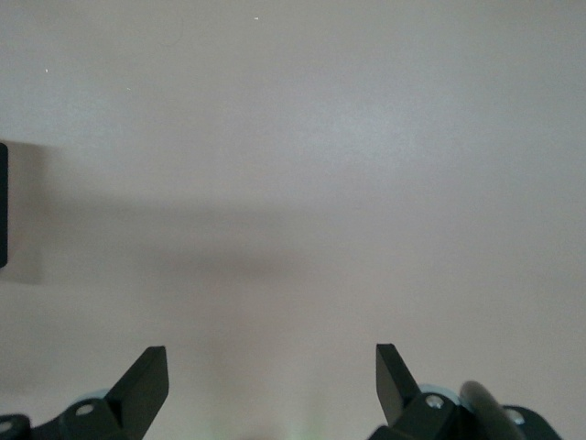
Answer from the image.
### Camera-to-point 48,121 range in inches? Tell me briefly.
23.9 inches or so.

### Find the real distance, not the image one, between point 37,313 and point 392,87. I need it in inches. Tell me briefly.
30.0 inches or so.

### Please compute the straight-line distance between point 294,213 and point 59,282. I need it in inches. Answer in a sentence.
I'd say 18.0 inches.

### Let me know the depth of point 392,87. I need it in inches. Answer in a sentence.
It's about 22.8 inches away.

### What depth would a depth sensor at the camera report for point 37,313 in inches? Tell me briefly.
26.1 inches.

